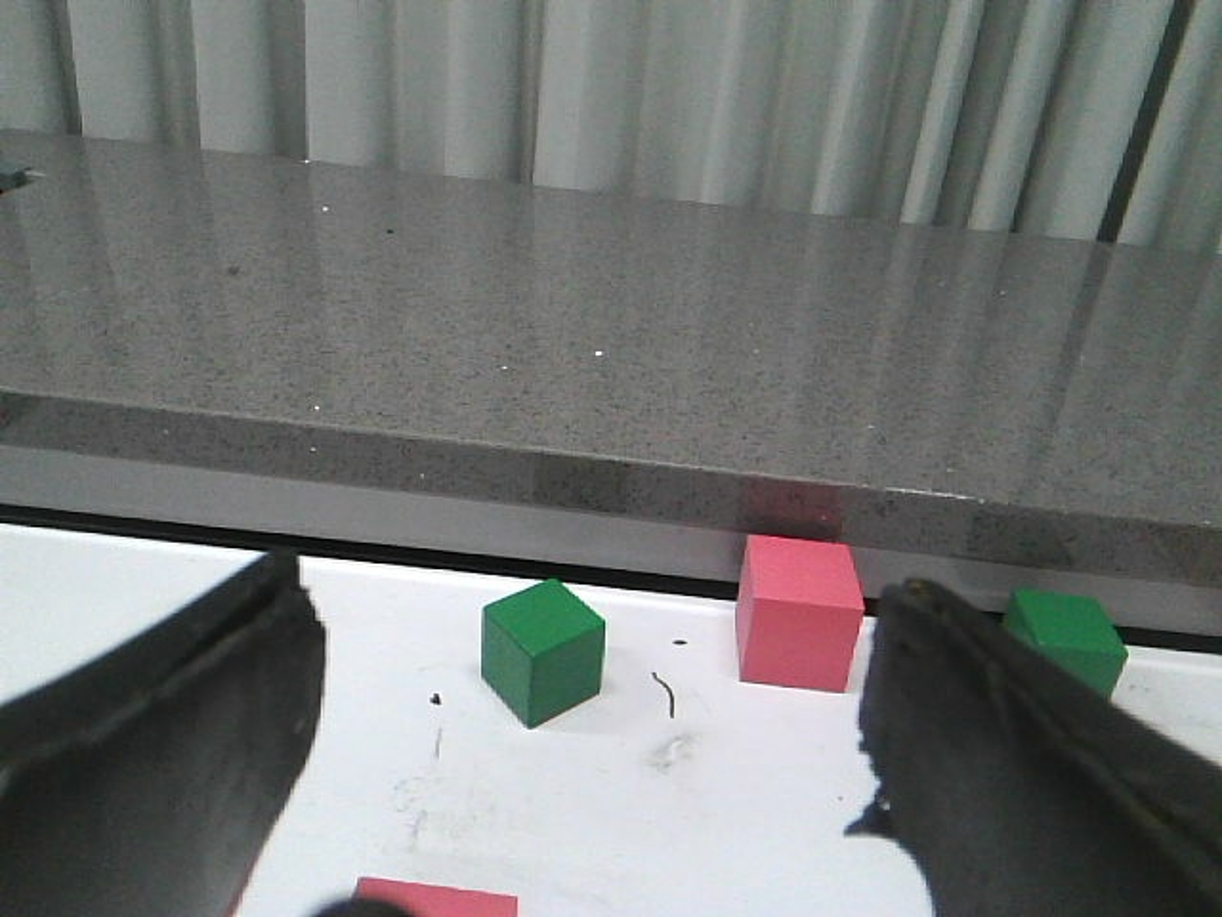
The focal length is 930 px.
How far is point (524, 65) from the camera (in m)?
1.09
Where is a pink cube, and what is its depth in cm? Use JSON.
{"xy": [799, 591], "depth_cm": 51.2}
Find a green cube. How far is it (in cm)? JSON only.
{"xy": [545, 639], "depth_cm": 47.9}
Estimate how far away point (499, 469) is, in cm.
56.7
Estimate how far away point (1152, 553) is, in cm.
55.3
